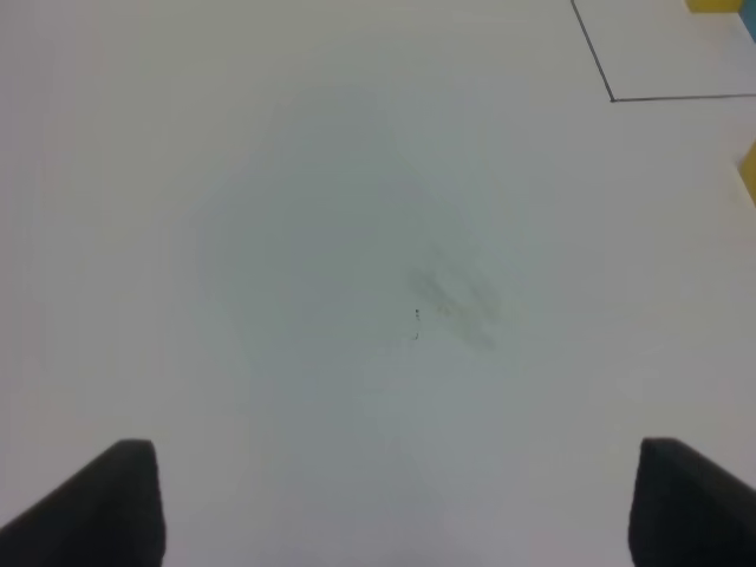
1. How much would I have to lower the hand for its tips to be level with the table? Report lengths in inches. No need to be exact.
9
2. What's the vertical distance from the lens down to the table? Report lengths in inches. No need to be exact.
14
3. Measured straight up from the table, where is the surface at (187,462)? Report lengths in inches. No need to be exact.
0
